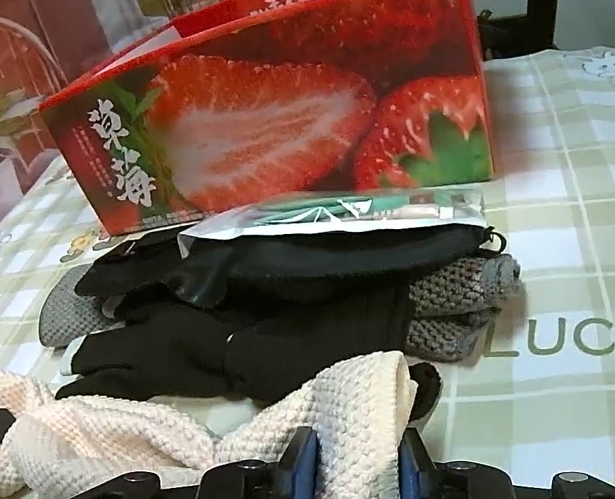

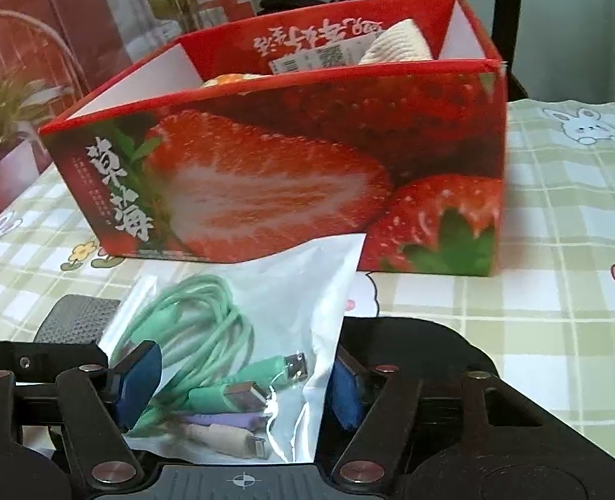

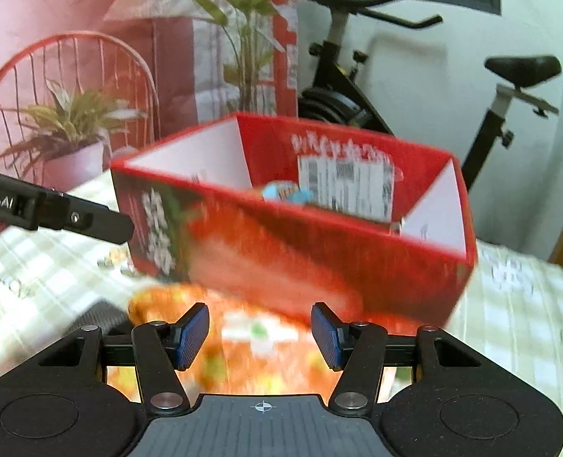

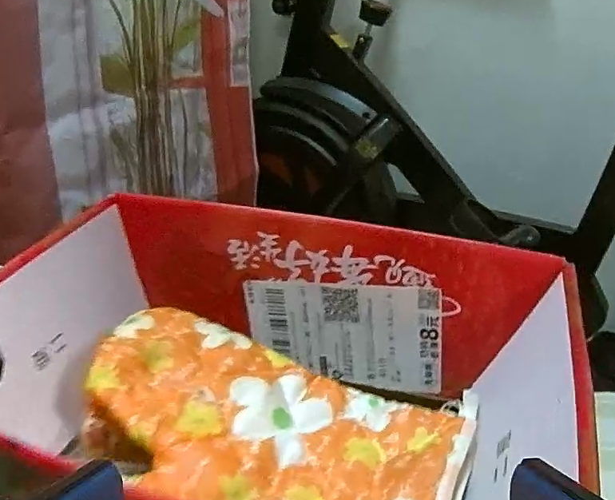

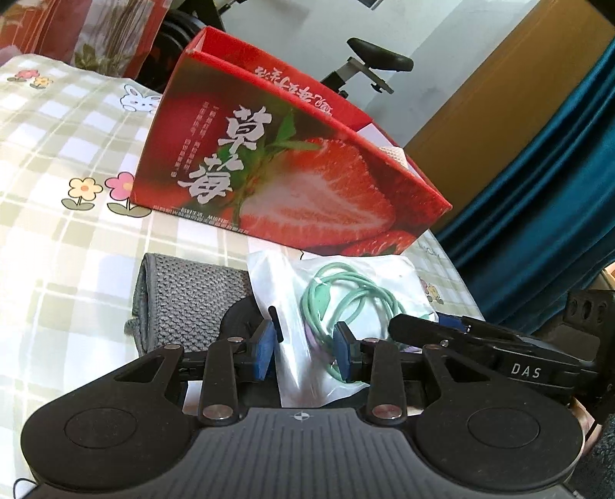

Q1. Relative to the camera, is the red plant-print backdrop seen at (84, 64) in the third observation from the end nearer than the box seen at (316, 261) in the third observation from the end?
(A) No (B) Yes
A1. A

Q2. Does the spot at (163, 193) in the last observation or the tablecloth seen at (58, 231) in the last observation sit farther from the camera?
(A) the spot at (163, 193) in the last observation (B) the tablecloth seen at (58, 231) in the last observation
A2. A

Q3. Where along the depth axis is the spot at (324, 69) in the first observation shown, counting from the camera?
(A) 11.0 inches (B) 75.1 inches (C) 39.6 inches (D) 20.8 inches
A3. A

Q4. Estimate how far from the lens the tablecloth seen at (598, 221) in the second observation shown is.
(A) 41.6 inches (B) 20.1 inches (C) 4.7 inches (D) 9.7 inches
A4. D

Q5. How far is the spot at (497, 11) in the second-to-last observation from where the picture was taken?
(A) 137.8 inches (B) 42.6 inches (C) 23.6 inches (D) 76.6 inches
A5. B

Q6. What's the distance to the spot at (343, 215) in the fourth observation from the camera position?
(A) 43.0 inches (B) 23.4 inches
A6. A

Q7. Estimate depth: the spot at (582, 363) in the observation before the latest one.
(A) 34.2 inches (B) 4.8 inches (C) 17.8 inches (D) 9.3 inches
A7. D

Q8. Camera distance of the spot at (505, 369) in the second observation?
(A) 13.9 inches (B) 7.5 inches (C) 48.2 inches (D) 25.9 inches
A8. B

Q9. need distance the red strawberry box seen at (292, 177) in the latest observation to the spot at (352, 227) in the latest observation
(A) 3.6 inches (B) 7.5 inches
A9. A

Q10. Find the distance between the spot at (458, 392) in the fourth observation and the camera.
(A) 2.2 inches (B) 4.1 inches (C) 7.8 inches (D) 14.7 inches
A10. D

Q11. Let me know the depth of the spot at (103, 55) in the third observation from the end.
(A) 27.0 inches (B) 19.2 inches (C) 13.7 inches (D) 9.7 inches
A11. B

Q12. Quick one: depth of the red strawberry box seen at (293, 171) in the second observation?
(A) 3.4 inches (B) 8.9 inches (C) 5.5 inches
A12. B

